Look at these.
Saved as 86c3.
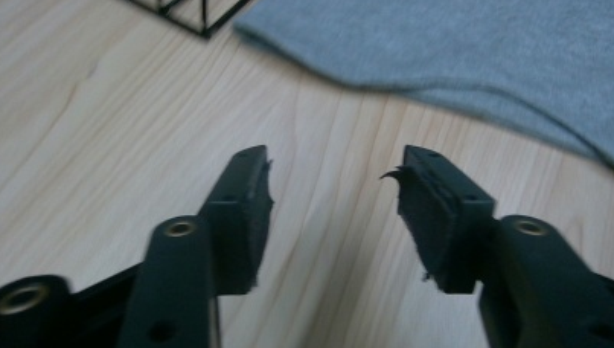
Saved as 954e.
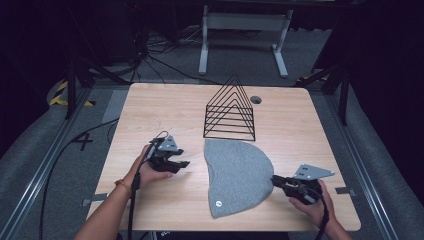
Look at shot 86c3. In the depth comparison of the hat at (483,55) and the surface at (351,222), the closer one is the surface at (351,222).
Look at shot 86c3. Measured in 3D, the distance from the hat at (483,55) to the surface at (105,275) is 0.199 m.
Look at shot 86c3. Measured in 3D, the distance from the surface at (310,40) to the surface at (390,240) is 0.113 m.
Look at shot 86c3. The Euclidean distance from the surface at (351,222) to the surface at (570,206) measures 0.090 m.
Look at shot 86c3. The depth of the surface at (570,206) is 0.132 m.
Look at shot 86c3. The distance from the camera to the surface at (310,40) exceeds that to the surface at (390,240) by 0.049 m.
